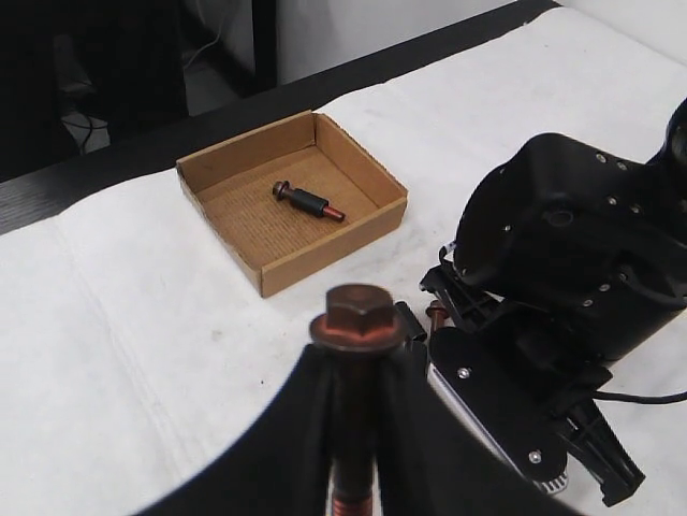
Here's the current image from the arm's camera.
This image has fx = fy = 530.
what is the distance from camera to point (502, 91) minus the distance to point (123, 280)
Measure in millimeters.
223 mm
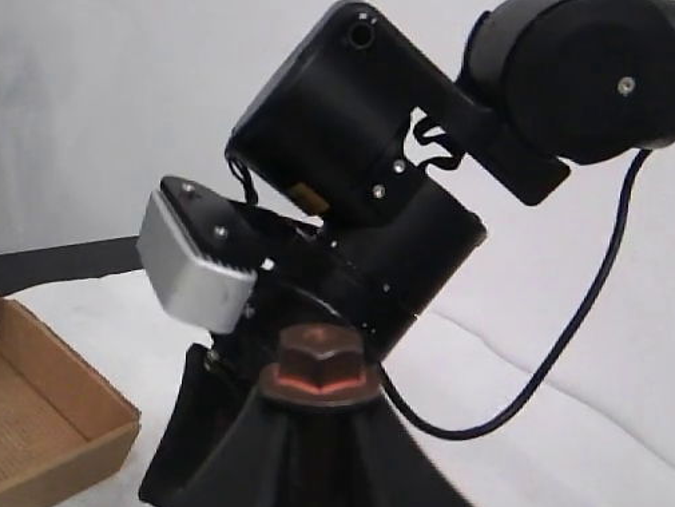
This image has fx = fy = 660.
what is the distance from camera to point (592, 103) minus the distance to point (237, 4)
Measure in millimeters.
-662 mm
